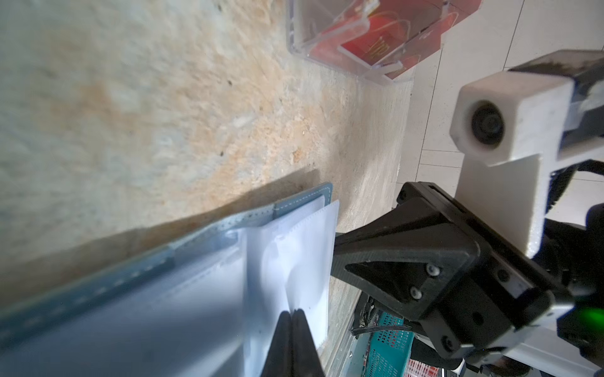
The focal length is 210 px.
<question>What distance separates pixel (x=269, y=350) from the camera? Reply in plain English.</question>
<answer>Its depth is about 7.0 centimeters.</answer>
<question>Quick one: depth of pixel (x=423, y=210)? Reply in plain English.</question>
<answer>I'd say 13.5 centimeters.</answer>
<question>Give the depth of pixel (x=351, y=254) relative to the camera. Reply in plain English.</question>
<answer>I'd estimate 12.6 centimeters.</answer>
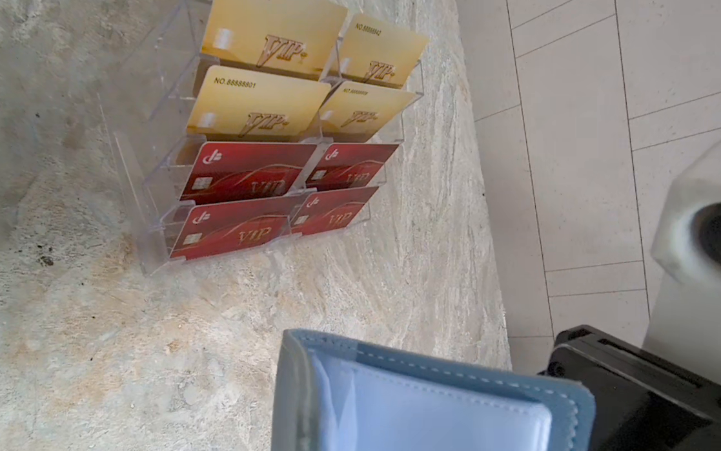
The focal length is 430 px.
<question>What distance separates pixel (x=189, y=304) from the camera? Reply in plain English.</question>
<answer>Its depth is about 26.7 centimeters.</answer>
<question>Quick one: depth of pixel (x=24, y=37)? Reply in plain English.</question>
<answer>I'd say 22.3 centimeters.</answer>
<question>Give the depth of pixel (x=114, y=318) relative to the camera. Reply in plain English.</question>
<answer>I'd estimate 22.7 centimeters.</answer>
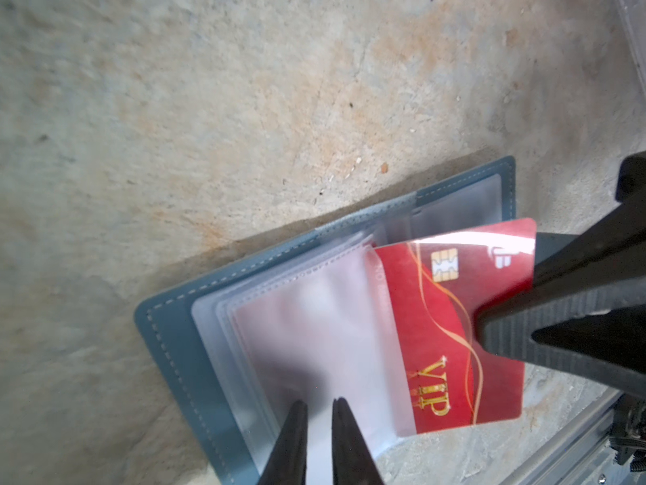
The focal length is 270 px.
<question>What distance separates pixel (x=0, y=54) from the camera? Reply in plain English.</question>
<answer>Its depth is about 6.0 centimeters.</answer>
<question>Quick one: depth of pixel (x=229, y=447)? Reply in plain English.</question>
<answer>I'd say 8.8 centimeters.</answer>
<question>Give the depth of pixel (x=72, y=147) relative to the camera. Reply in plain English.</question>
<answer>I'd estimate 6.6 centimeters.</answer>
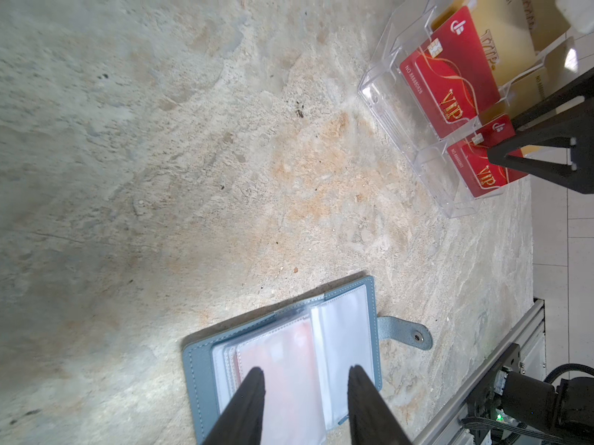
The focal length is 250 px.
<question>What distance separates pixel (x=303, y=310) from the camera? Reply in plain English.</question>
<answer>Its depth is about 17.5 centimeters.</answer>
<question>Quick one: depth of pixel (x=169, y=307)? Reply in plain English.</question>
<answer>I'd say 13.7 centimeters.</answer>
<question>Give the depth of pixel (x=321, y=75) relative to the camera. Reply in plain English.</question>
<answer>I'd estimate 20.2 centimeters.</answer>
